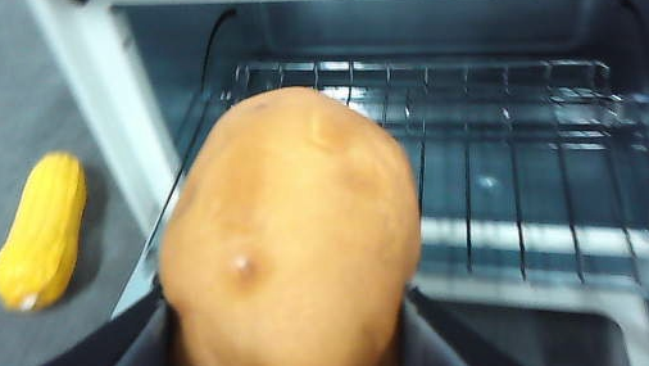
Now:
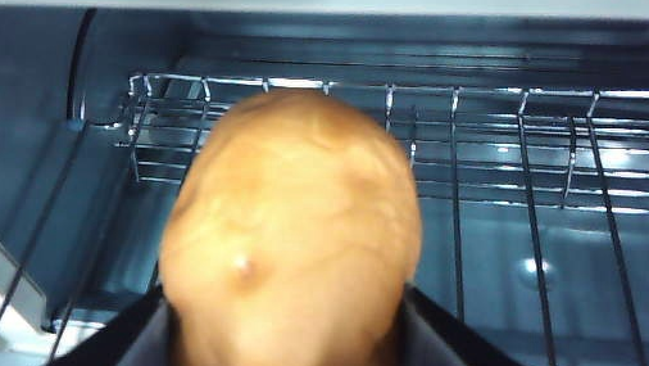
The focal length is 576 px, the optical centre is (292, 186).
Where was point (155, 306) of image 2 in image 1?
on the gripper
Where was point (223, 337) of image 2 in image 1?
moved
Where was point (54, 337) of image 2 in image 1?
hidden
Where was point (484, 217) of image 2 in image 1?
[447, 156]
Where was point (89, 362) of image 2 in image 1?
on the gripper
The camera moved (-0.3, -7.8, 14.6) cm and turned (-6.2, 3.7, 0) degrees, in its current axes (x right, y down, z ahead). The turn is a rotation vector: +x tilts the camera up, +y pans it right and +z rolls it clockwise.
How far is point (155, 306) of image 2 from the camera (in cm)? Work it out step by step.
In image 1: it moves with the camera, so can't triangulate
Estimated depth ≈ 11.5 cm
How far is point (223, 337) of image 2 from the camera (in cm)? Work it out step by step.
In image 1: it moved, so can't triangulate
Estimated depth ≈ 10.6 cm
